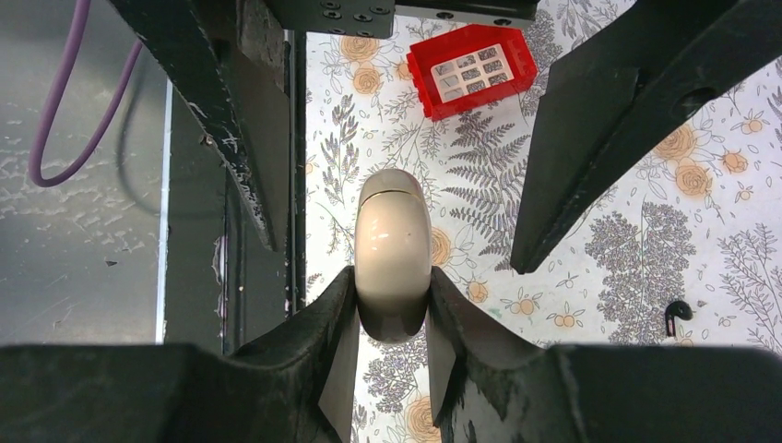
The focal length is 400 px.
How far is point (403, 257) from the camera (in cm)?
10.8
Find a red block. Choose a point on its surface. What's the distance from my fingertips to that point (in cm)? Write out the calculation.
Where the fingertips would meet: pixel (392, 275), depth ≈ 14.9 cm
Red block: pixel (473, 68), depth ≈ 37.9 cm
Forward = object depth − fingertip depth = 37.9 − 14.9 = 23.0 cm
Right of the fingertips ≈ 7.6 cm
Down from the fingertips ≈ -16.8 cm
Distance = √(forward² + right² + down²) = √(23.0² + 7.6² + (-16.8)²) = 29.5 cm
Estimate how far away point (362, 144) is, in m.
0.381
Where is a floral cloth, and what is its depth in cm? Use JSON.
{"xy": [671, 240], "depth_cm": 34.1}
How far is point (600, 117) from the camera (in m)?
0.099
